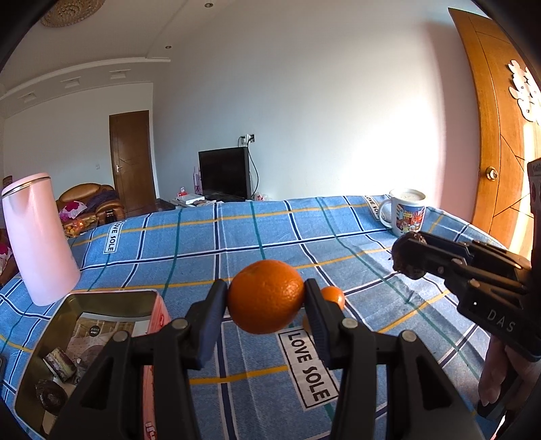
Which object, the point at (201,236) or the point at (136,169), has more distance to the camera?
Probably the point at (136,169).

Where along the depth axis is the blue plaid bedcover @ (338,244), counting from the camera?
38.3 cm from the camera.

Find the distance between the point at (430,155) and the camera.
About 77.9 cm from the camera.

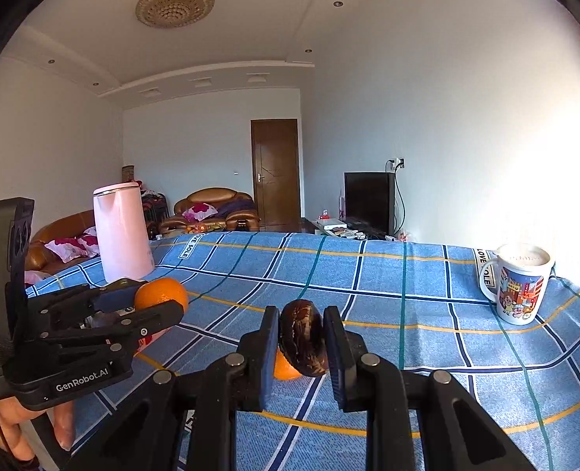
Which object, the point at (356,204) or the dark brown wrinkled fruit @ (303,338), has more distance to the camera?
Probably the point at (356,204).

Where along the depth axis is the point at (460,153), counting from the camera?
100.3 cm from the camera.

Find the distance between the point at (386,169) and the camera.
About 166.4 cm from the camera.

